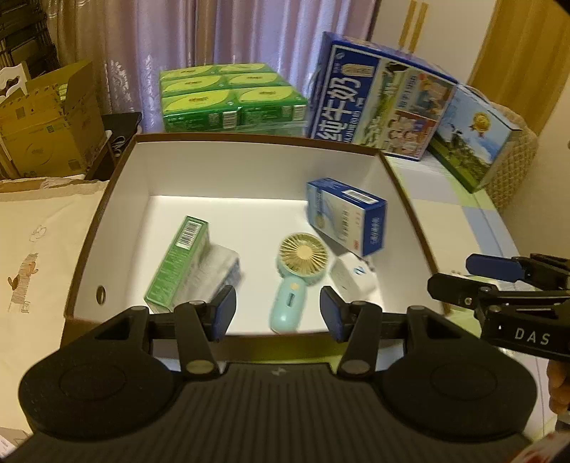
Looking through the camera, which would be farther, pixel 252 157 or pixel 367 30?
pixel 367 30

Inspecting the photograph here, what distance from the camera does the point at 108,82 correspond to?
1177 mm

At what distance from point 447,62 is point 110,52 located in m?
1.609

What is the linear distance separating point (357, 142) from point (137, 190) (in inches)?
17.21

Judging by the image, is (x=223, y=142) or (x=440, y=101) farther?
(x=440, y=101)

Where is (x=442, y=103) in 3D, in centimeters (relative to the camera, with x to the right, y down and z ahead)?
(34.6, -25.7, 43.6)

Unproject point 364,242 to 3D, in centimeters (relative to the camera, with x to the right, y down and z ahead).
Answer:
(9.9, 1.9, 29.6)

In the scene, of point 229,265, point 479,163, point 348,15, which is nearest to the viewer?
point 229,265

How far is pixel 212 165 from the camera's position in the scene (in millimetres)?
356

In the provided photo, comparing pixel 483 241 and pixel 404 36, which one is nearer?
pixel 483 241

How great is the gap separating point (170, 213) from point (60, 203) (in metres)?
0.662

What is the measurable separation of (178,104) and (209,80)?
0.388 feet

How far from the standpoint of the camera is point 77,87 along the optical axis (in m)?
0.660

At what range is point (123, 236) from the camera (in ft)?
0.942

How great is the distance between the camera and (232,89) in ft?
1.489

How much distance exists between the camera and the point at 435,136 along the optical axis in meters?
0.575

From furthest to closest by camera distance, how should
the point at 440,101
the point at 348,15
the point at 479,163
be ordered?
the point at 348,15, the point at 479,163, the point at 440,101

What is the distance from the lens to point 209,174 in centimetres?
36.8

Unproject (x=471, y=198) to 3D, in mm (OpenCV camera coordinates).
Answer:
(473, -67, 522)

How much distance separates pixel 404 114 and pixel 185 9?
47.98 inches

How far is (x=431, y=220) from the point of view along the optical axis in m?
0.450

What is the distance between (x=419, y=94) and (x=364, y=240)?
1.178 feet

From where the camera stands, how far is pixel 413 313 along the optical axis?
0.085m
